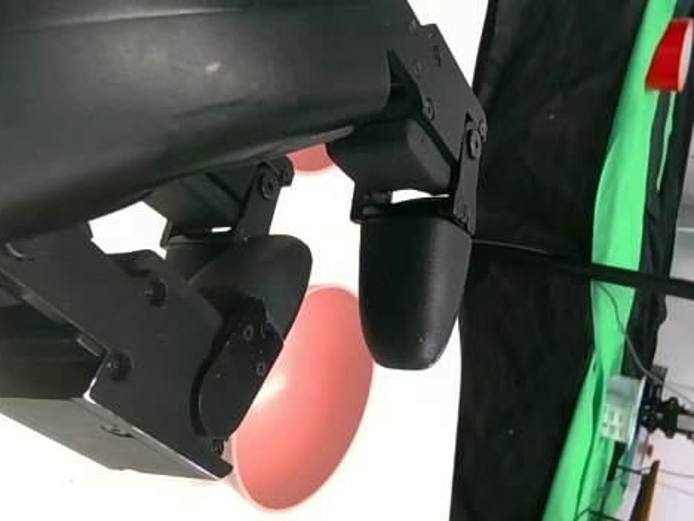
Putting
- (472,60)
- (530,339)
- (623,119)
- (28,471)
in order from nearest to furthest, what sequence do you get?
(28,471)
(472,60)
(623,119)
(530,339)

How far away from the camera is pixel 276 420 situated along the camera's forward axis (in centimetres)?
35.1

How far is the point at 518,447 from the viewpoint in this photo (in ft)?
3.02

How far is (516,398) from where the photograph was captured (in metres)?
0.91

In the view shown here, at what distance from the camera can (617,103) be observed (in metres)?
0.78

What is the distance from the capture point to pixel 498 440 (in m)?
0.93

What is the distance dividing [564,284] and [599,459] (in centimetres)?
36.9

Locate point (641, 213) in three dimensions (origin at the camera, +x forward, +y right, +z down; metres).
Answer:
(0.874, 0.456, -0.074)

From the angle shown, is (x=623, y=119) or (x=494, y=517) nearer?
(x=623, y=119)

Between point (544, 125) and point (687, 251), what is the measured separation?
1844 mm

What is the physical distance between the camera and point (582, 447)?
893 millimetres

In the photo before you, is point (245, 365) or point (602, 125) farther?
point (602, 125)

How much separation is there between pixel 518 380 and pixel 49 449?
2.533ft

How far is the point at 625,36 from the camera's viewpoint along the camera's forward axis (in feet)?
2.44

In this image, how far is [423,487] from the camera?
619 millimetres

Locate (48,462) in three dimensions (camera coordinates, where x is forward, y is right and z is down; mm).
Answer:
(252, -122, 83)

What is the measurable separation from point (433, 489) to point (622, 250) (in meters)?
0.48

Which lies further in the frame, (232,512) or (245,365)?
(232,512)

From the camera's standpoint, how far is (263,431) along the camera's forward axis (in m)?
0.34

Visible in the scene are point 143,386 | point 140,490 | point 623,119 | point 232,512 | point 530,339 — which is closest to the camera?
point 143,386

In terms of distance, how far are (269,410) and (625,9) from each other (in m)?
0.70

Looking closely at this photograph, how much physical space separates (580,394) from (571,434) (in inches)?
2.60

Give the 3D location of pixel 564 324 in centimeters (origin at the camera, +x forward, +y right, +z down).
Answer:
(86.6, 32.9, 9.7)
